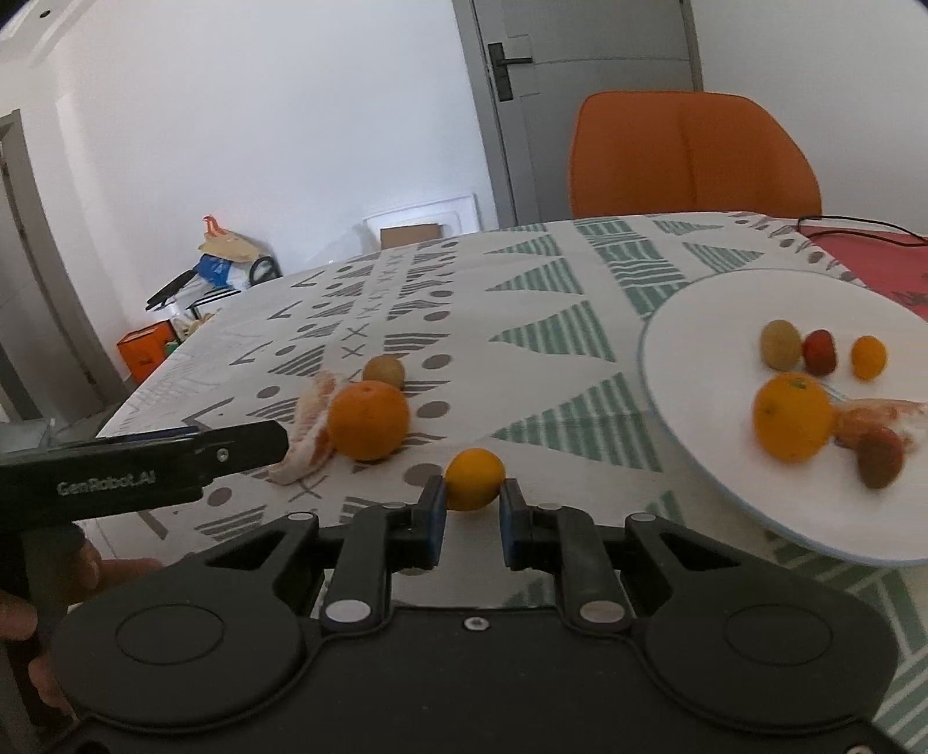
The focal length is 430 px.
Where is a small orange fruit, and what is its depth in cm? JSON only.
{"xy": [369, 417], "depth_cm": 20.5}
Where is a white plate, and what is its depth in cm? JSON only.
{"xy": [703, 370], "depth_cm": 19.3}
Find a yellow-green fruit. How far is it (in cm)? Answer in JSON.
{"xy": [781, 341], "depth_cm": 19.1}
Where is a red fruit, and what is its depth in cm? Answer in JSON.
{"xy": [819, 354], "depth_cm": 17.9}
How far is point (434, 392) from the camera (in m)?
0.254
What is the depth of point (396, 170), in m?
1.541
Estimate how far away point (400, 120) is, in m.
1.422
